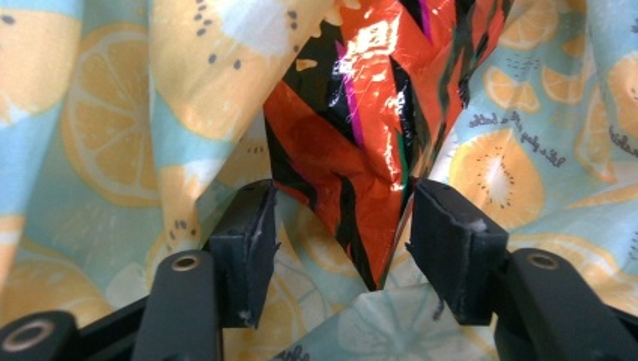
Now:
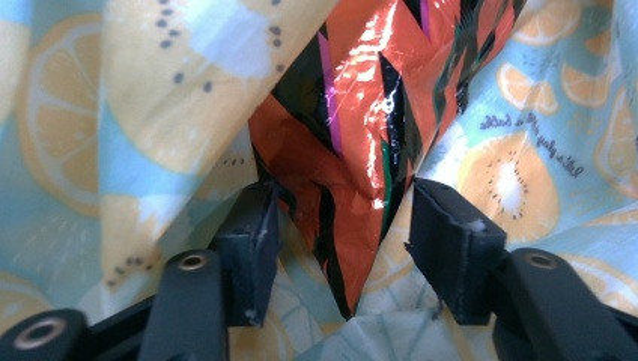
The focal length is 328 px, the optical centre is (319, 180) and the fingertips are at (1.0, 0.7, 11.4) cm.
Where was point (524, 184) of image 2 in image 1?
[510, 176]
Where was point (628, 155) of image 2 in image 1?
[604, 145]
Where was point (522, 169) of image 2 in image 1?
[508, 162]
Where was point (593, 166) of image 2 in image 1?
[574, 156]
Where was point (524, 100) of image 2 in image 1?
[508, 100]
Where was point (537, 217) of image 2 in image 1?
[524, 205]
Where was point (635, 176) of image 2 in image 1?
[611, 163]
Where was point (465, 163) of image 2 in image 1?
[456, 158]
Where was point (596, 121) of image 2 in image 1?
[575, 116]
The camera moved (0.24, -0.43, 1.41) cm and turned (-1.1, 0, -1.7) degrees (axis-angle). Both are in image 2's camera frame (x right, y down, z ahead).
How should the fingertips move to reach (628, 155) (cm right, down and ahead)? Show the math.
Same point in image 1: (604, 145)
Lens distortion: small, but the point shifts too little to triangulate reliably
Estimated depth ≈ 14.0 cm
Right of the camera = (x − centre x) × depth ÷ focal length = (628 − 319) × 14.0 ÷ 328 = 13.2 cm
Down from the camera = (y − centre y) × depth ÷ focal length = (155 − 180) × 14.0 ÷ 328 = -1.1 cm
Offset = (right, down, depth) − fingertips = (13.2, -1.1, 14.0) − (1.0, 0.7, 11.4) = (12.2, -1.8, 2.6) cm
Between the fingers? no
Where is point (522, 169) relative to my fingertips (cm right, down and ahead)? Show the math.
Same point in image 1: (508, 162)
Lens distortion: small
Corrected for the turn = (508, 162) rotated by (1.1, 0, 1.7) degrees = (509, 161)
Disparity in x = 509 − 522 = -13 px
Pixels from centre = 509 − 319 = 190 px
Depth = (focal length × move right − pixels from centre × move ahead) ÷ disparity = (328 × 0.24 − 190 × 1.41) ÷ (-13) = (78.72 − 267.9) ÷ (-13) = -189.18 ÷ (-13) = 14.6 cm
Right of the camera = (x − centre x) × depth ÷ focal length = (522 − 319) × 14.6 ÷ 328 = 9.0 cm
Down from the camera = (y − centre y) × depth ÷ focal length = (169 − 180) × 14.6 ÷ 328 = -0.5 cm
Offset = (right, down, depth) − fingertips = (9.0, -0.5, 14.6) − (1.0, 0.7, 11.4) = (8.0, -1.2, 3.2) cm
Between the fingers? no
